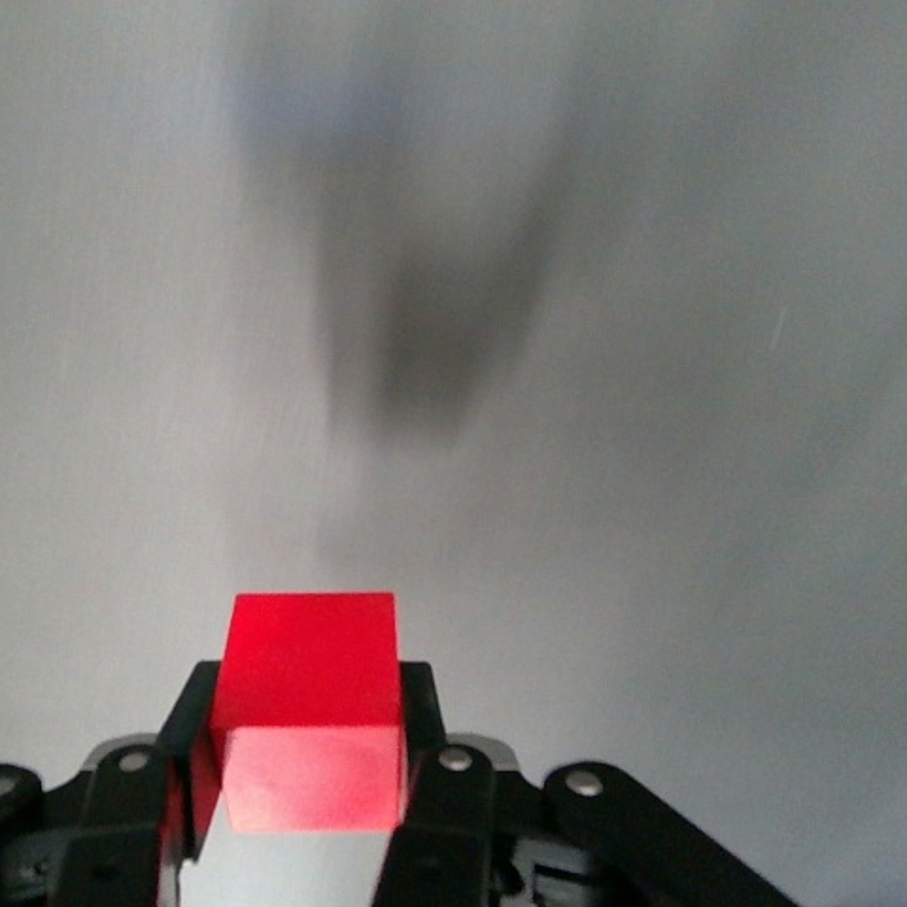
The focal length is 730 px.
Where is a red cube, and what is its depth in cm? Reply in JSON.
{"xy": [308, 700], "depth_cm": 12.9}
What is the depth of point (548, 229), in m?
0.172
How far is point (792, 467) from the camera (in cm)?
20.6
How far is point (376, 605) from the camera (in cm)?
14.8
